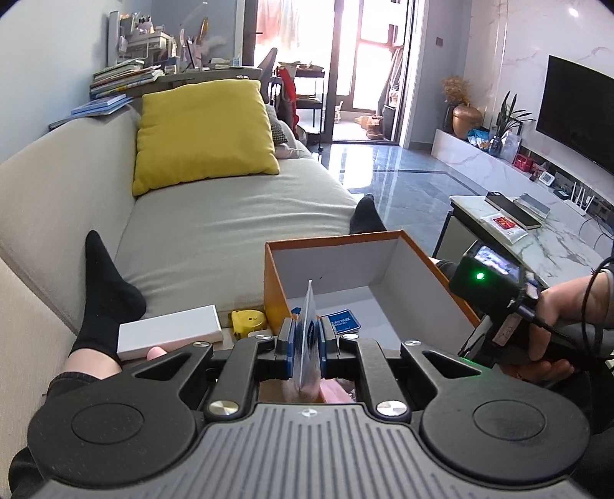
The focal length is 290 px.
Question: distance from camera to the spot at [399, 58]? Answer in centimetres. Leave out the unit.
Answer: 253.2

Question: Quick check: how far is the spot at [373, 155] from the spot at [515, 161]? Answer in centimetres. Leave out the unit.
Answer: 123.3

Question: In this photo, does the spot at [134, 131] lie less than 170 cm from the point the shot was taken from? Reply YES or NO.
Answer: YES

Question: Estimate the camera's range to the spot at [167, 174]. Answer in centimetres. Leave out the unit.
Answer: 71.7

